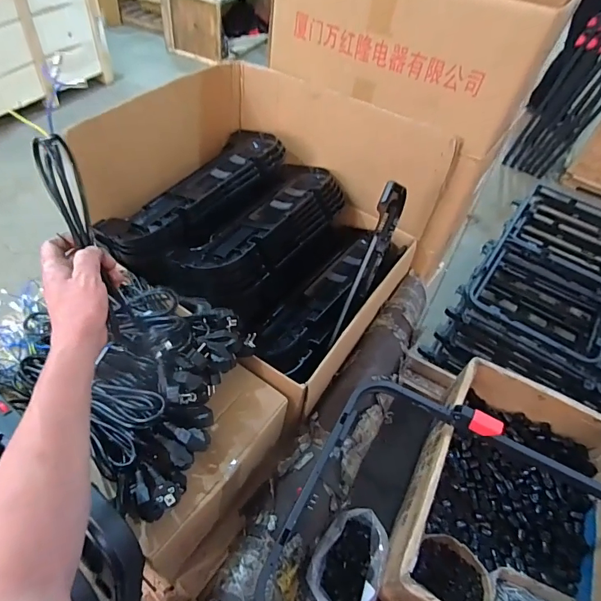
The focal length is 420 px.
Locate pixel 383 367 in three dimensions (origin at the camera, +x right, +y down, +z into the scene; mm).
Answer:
(172, 144, 892)

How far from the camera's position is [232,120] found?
43.19 inches

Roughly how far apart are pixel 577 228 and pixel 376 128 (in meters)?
1.608

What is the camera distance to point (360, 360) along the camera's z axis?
90.6 cm

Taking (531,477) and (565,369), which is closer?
(531,477)

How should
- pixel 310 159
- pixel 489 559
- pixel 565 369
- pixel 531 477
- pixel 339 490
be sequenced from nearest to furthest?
pixel 339 490 < pixel 489 559 < pixel 531 477 < pixel 310 159 < pixel 565 369

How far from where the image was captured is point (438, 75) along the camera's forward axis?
2.755 feet

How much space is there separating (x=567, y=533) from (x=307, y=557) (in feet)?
1.714

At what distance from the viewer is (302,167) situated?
1131mm

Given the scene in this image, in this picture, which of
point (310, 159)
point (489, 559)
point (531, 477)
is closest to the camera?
point (489, 559)

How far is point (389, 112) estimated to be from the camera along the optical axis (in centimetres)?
92.7

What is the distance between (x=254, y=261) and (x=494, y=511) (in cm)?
72.1

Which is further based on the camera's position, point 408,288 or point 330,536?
point 408,288

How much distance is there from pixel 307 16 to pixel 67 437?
0.907 meters

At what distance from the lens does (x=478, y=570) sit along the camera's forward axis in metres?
0.763

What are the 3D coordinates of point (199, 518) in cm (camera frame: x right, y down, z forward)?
(-15.9, 34.1, 62.3)

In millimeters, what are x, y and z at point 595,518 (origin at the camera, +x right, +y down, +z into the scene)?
(585, 437, 845)

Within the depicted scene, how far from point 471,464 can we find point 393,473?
0.180 metres

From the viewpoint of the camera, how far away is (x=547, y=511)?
2.826 ft

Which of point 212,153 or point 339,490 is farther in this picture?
point 212,153

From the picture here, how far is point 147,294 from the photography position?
2.668 ft

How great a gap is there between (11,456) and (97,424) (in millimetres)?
262

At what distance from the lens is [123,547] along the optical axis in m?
0.494
